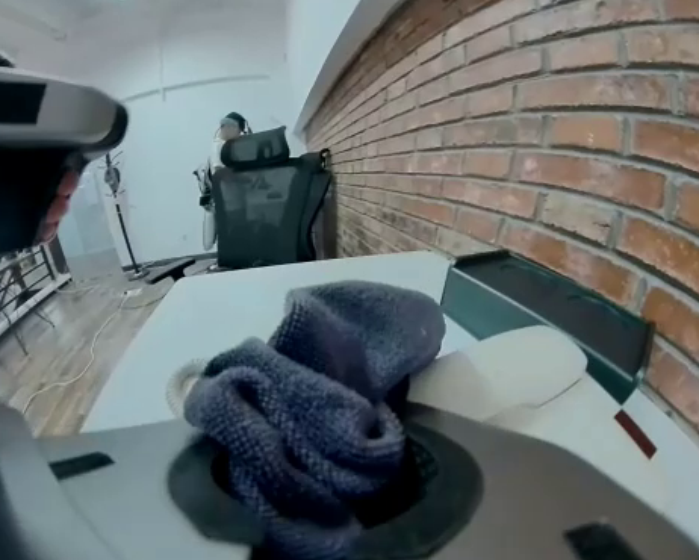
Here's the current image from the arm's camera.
Query: What is the depth value of the dark green box at (543, 301)? (in metres) Tell me briefly.
Result: Looks like 0.221 m.
Query: Checking: how far is pixel (448, 136) from my camera right now? (in metres) Answer in a sentence.
Result: The depth is 0.453 m.
Query: What is the distance between the camera and the cream telephone at (507, 370)? (in metres) Answer in a sentence.
Result: It's about 0.119 m away.
Query: Distance from the dark green box at (543, 301) to the white bench at (220, 301)? (in metres) Tell me briefly.
Result: Approximately 0.455 m.
Query: depth of the white bench at (220, 301)
(in metres) Tell me briefly.
Result: Looks like 0.345 m.
Query: From this vantage point, how far off is pixel (264, 156)? (in metres) Tell me briefly.
Result: Depth: 0.913 m.
Query: Tell me the distance between pixel (318, 87) and the cream telephone at (507, 370). (in metres) Tell me briefly.
Result: Best guess: 1.480 m.
